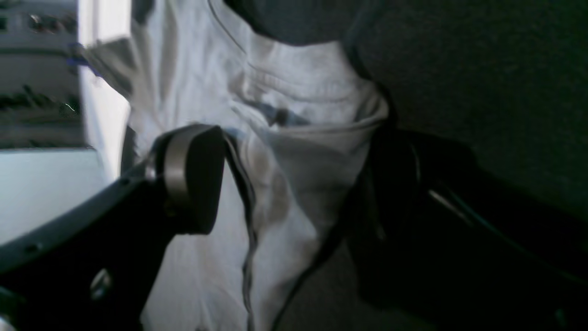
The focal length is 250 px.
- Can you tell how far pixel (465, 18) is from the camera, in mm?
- ~80 mm.
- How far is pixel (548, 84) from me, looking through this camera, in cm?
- ~7 cm.
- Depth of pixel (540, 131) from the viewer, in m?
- ~0.07 m.
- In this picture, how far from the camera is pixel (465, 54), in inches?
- ~3 in.
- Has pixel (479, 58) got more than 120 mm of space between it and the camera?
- No.
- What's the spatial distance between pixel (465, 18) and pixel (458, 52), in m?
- ~0.01 m.
